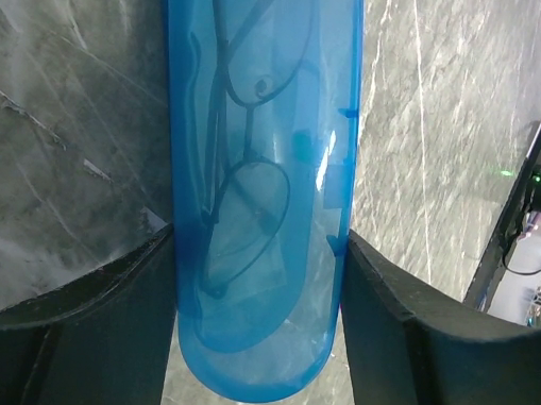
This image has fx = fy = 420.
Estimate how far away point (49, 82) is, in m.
0.122
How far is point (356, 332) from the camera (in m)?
0.113
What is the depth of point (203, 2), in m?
0.110
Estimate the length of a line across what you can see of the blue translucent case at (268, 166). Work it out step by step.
True span: about 5.5 cm
Edges: (172, 166), (354, 166)
Span in pixels = 354 - 172 = 182 px
